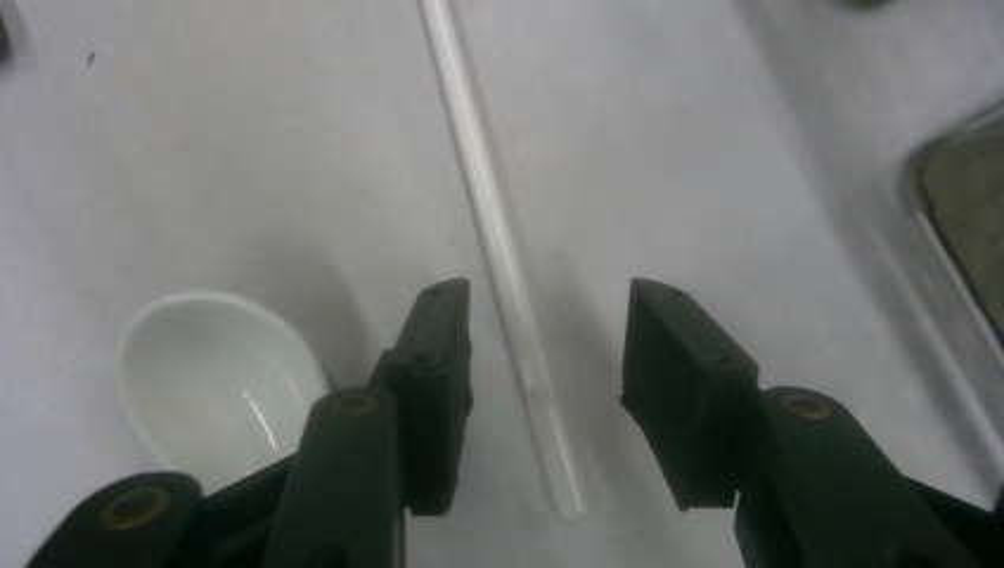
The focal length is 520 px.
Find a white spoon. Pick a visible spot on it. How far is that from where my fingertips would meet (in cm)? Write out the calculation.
Where the fingertips would meet: pixel (542, 314), depth ≈ 11.2 cm
White spoon: pixel (221, 372), depth ≈ 11.1 cm
Ahead = object depth - fingertip depth = 11.1 - 11.2 = -0.1 cm
Right of the fingertips ≈ -6.9 cm
Down from the fingertips ≈ 1.3 cm
Total distance = √(ahead² + right² + down²) = √((-0.1)² + (-6.9)² + 1.3²) = 7.0 cm
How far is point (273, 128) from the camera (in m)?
0.124
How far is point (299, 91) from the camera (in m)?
0.124
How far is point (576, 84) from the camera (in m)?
0.126
